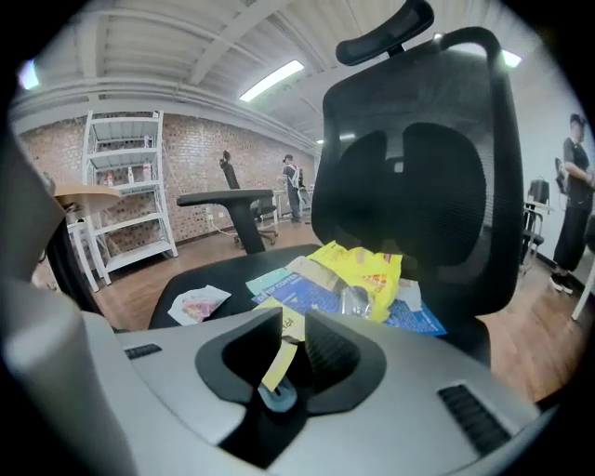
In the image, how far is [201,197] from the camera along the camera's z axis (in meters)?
0.275

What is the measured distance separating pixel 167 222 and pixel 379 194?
2102 millimetres

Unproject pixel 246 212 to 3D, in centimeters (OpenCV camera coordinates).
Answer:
(-12.6, -6.7, 35.9)

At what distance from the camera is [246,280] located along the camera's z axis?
254 mm

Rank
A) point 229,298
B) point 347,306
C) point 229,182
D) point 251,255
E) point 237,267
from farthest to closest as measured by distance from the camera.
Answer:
1. point 229,182
2. point 251,255
3. point 237,267
4. point 229,298
5. point 347,306

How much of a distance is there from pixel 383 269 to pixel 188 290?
0.348 metres

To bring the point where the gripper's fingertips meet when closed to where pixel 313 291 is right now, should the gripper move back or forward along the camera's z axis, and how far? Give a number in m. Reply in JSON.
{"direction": "forward", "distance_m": 0.101}

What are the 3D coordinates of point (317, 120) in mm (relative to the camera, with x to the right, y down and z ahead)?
(658, -3340, 3278)

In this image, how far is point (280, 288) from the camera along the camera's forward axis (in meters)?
0.213

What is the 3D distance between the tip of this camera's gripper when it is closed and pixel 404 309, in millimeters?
162

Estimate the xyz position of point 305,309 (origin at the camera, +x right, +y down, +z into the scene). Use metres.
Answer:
(0.015, 0.095, 0.174)

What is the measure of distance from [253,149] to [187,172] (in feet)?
5.545

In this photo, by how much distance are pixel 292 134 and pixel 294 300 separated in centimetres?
463.8

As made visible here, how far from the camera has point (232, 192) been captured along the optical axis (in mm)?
313

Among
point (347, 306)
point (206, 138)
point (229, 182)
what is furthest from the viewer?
point (206, 138)

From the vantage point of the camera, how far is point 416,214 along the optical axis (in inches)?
7.92

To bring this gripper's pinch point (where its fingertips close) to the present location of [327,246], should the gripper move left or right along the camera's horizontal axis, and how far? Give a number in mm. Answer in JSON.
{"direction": "right", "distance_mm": 89}

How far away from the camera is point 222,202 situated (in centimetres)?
31.0

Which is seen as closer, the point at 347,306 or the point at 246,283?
the point at 347,306

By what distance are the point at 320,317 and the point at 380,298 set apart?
4.51 inches

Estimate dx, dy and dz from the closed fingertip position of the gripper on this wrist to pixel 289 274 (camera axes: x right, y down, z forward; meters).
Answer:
(-0.002, 0.014, 0.143)

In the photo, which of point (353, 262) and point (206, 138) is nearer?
point (353, 262)

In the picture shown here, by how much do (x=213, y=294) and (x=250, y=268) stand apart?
100 millimetres

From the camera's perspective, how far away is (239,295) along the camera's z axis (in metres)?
0.217

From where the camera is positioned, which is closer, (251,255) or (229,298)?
(229,298)

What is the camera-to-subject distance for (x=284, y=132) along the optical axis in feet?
11.342

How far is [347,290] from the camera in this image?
16.5cm
